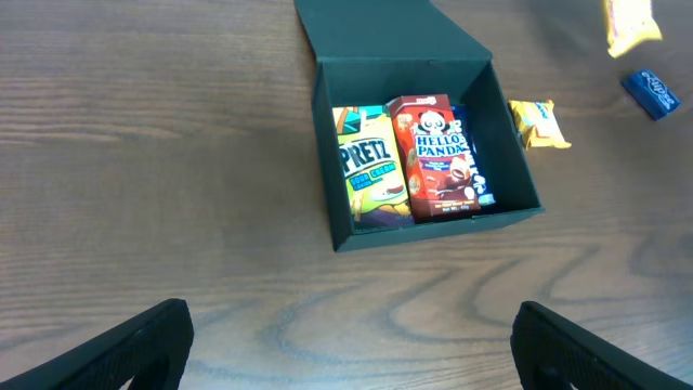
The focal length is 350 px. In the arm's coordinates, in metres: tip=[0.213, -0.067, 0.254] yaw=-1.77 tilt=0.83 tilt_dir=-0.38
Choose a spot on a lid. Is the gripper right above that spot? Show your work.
Lid: pixel (357, 28)
Going straight down, the gripper lands at: (294, 324)
Error right in the picture ≈ 0.051 m
Error up in the picture ≈ 0.327 m
Picture right, in the arm's axes = (cos(yaw), sin(yaw)) = (cos(-1.77), sin(-1.77)) = (-0.198, -0.980)
Picture up, in the arm's axes = (-sin(yaw), cos(yaw)) = (0.980, -0.198)
Move = error right × picture right + error up × picture up = 0.051 × (-0.198, -0.980) + 0.327 × (0.980, -0.198) = (0.310, -0.115) m
Goal = tip + move = (0.213, -0.067) + (0.310, -0.115) = (0.523, -0.182) m
Distance to move = √(0.310² + (-0.115)²) = 0.331 m
Lined up (within 0.02 m)? 0.331 ≥ 0.02, so no
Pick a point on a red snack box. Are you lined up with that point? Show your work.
Red snack box: pixel (436, 157)
Going straight down, the gripper lands at: (294, 324)
Error right in the picture ≈ 0.137 m
Error up in the picture ≈ 0.167 m
Picture right, in the arm's axes = (cos(yaw), sin(yaw)) = (cos(-1.77), sin(-1.77)) = (-0.198, -0.980)
Picture up, in the arm's axes = (-sin(yaw), cos(yaw)) = (0.980, -0.198)
Move = error right × picture right + error up × picture up = 0.137 × (-0.198, -0.980) + 0.167 × (0.980, -0.198) = (0.137, -0.167) m
Goal = tip + move = (0.213, -0.067) + (0.137, -0.167) = (0.350, -0.234) m
Distance to move = √(0.137² + (-0.167)²) = 0.216 m
Lined up (within 0.02 m)? 0.216 ≥ 0.02, so no
